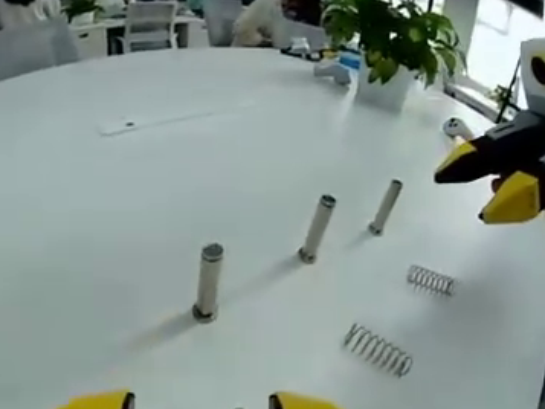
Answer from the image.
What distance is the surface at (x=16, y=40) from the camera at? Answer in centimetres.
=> 71.1 cm
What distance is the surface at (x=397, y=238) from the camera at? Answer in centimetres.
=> 32.2 cm
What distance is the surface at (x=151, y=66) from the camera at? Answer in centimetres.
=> 76.1 cm
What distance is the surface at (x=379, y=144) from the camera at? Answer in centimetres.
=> 54.6 cm
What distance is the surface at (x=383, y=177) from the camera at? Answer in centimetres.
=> 43.3 cm
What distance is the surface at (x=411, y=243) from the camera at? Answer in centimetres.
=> 32.1 cm
